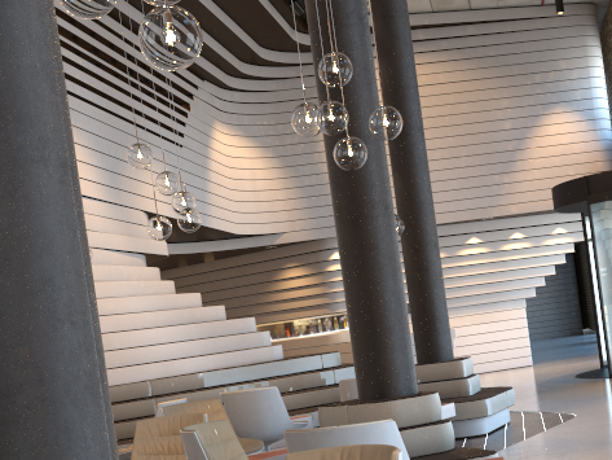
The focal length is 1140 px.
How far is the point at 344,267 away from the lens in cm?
703

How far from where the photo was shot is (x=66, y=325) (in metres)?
1.73

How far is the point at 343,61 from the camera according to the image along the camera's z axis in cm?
561

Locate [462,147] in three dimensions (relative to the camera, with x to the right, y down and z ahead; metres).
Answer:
(2.66, -1.39, 19.52)

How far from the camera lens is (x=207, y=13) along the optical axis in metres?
15.9

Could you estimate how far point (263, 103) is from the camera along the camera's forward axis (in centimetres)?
1942

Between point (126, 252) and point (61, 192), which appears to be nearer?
point (61, 192)

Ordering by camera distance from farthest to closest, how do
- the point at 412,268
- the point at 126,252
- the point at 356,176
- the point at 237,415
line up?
the point at 126,252
the point at 412,268
the point at 237,415
the point at 356,176

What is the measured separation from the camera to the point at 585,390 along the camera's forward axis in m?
13.8

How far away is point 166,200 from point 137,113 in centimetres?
114

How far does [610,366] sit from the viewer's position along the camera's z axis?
50.1 feet

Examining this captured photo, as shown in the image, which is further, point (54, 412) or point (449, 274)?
point (449, 274)

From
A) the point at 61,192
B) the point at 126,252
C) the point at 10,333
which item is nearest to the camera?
the point at 10,333

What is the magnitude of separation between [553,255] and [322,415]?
14650mm

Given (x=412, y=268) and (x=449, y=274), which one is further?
(x=449, y=274)

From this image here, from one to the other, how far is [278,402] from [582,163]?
1135cm

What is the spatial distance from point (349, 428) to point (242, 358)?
7924 mm

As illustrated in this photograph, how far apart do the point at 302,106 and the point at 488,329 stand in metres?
15.6

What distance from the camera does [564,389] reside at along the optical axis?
14.5m

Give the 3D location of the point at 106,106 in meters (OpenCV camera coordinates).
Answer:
(-2.23, -1.36, 13.25)

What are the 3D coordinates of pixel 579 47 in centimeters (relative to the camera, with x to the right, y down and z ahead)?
(468, -311, 1976)

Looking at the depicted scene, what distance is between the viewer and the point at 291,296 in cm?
2028

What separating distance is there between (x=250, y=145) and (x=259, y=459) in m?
11.9
